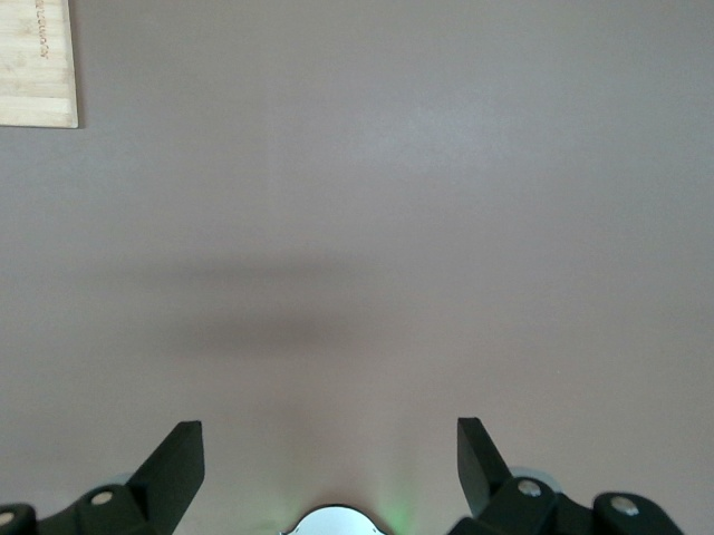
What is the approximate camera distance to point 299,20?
56.2 cm

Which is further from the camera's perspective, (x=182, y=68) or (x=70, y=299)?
(x=70, y=299)

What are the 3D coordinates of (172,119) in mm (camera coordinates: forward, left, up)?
(586, 256, 204)

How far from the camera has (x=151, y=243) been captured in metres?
0.618

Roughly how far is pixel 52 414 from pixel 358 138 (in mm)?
630

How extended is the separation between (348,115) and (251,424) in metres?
0.482

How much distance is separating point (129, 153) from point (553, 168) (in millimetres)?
588

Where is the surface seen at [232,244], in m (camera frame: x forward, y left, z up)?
(0.617, 0.182, 0.035)

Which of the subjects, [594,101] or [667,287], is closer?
[594,101]

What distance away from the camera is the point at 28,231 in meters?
0.615

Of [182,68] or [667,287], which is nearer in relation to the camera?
[182,68]

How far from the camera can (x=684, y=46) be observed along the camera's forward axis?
0.564 metres

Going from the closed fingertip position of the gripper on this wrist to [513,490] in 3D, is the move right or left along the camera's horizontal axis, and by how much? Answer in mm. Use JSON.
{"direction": "right", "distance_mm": 48}

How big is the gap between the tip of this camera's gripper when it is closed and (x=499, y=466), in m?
0.068

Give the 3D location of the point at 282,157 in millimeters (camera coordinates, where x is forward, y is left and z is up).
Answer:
(594, 106, 154)

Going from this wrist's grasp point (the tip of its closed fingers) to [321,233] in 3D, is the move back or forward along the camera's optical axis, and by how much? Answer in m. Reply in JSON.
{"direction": "forward", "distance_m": 0.449}

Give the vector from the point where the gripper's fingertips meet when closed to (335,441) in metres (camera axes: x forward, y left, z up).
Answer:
(0.508, 0.028, -0.210)

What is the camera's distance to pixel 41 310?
25.05 inches

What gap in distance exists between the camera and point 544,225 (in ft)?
1.996

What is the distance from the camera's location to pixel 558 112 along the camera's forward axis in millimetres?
580

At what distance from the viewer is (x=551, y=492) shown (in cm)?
10.4

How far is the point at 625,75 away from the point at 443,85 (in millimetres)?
243

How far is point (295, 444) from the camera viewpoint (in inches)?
26.49

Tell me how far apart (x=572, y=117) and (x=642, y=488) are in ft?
1.929

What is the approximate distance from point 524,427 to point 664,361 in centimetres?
23.0
